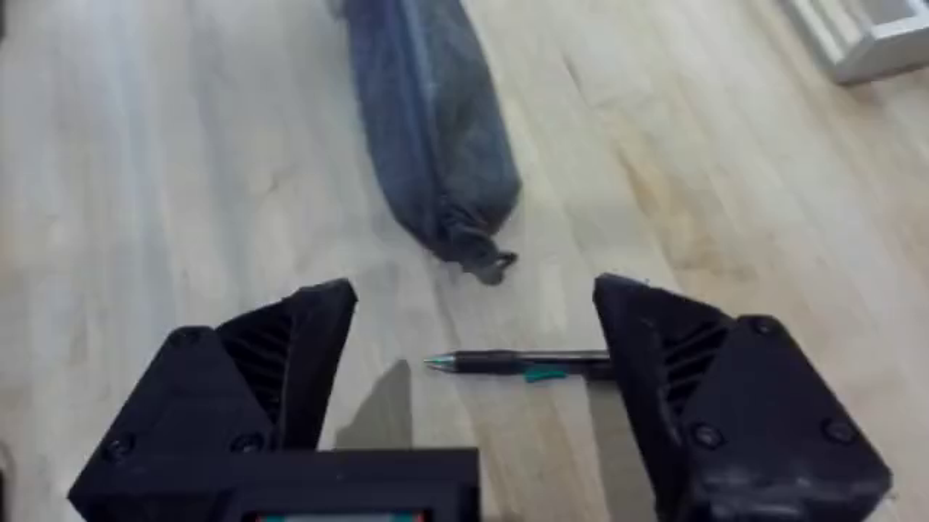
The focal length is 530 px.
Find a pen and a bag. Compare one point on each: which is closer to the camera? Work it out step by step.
Pen: pixel (495, 361), depth ≈ 28.6 cm
Bag: pixel (427, 96), depth ≈ 25.4 cm
Compare the depths: 25.4 < 28.6
Closer: bag
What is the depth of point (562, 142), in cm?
34.2
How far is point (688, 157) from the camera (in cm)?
33.5
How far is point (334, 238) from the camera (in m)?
0.323
